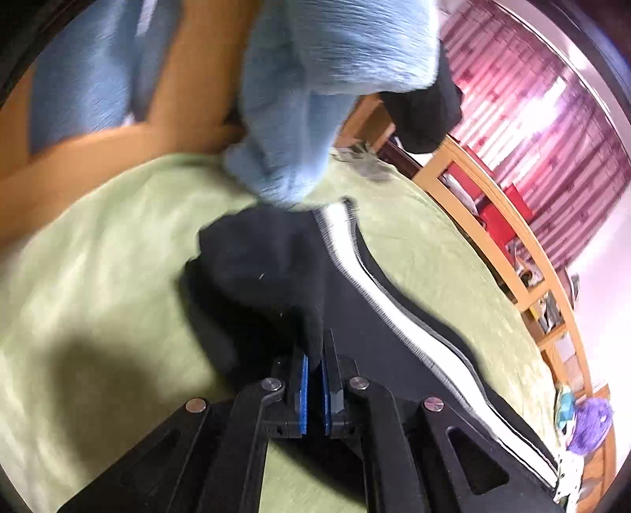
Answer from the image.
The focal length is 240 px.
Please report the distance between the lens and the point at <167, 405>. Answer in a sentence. The distance from the camera to the point at <167, 405> is 12.6 centimetres.
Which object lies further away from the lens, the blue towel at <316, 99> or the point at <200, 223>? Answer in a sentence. Given the blue towel at <316, 99> and the point at <200, 223>, the farther one from the lens is the blue towel at <316, 99>.
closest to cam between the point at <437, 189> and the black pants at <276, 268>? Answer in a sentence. In the depth comparison of the point at <437, 189> and the black pants at <276, 268>, the closer one is the black pants at <276, 268>.
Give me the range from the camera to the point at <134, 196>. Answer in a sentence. The camera sees the point at <134, 196> at a depth of 20.3 centimetres.
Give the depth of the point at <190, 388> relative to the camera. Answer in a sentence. Relative to the camera, the point at <190, 388> sits at a depth of 14.4 centimetres.
